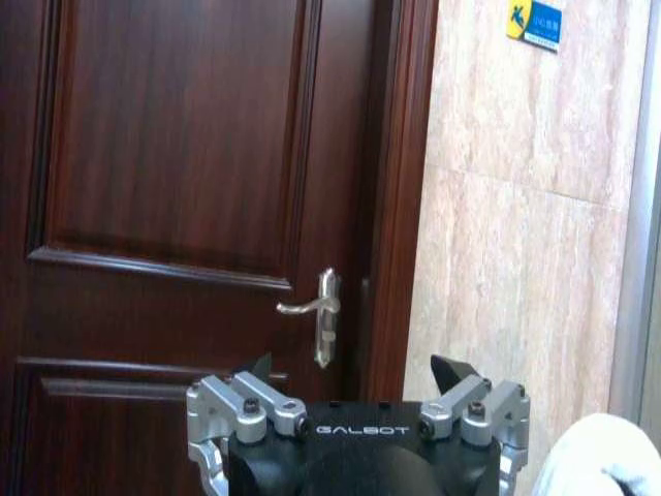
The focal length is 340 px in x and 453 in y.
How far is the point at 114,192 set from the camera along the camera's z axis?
563 millimetres

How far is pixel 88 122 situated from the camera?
553mm

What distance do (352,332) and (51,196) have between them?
0.536 m

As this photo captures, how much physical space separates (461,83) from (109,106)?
0.614 m

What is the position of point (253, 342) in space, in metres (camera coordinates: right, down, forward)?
(-0.153, 0.128, 0.621)

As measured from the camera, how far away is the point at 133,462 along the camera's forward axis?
22.71 inches

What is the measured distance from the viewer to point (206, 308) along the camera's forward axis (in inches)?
23.60

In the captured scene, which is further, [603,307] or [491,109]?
[603,307]

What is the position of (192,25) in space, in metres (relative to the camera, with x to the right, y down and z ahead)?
(-0.254, -0.299, 0.590)

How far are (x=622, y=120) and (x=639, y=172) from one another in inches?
3.51

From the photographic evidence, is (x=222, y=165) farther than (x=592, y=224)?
No

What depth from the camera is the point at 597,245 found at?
2.269 ft

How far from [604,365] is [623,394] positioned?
0.164 feet

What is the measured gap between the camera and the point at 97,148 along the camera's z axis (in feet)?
1.826

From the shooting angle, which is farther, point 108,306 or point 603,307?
point 603,307

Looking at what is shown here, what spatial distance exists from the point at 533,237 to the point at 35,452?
36.26 inches

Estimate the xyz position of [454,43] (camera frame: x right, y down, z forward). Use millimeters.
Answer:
(216, -282, 609)

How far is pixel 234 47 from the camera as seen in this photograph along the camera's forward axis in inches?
23.92

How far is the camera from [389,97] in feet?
1.933

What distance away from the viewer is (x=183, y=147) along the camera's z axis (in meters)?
0.589

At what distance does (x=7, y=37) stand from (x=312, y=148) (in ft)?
1.612
